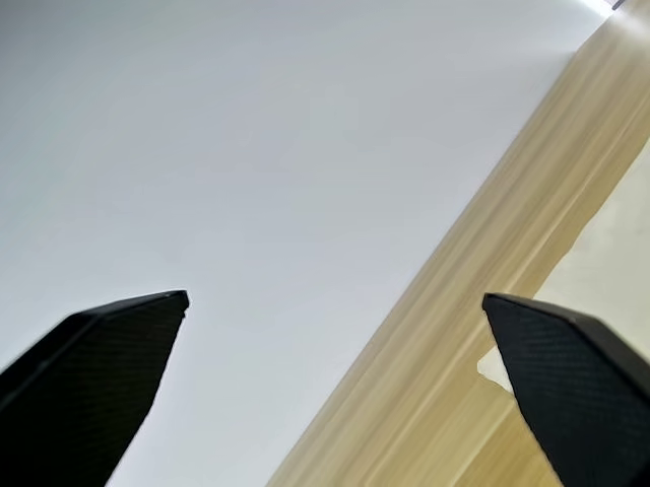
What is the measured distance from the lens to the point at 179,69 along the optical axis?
0.627 metres

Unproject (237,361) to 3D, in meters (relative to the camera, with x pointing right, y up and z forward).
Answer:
(-0.179, -0.192, 0.593)

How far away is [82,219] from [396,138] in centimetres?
63.5

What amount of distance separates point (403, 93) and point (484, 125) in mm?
173

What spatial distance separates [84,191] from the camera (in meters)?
0.602

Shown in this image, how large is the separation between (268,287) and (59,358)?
545mm

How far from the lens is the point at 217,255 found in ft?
1.960

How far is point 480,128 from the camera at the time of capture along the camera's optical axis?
2.011 feet

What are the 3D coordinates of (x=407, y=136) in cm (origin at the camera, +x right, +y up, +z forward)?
(15.6, 25.2, 61.5)

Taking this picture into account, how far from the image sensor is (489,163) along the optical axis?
2.012ft

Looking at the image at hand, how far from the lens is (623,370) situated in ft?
0.168

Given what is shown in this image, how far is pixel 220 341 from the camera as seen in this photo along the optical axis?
592 mm

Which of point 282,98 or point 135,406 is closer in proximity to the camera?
point 135,406

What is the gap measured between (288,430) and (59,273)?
0.533 m

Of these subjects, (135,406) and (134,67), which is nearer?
(135,406)

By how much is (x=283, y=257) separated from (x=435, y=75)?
18.79 inches

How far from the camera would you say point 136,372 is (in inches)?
2.85

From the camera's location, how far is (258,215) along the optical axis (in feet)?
1.983

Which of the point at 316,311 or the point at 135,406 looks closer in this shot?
the point at 135,406

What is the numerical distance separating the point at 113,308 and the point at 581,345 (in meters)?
0.096

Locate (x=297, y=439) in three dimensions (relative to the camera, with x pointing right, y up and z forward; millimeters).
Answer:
(-63, -342, 592)
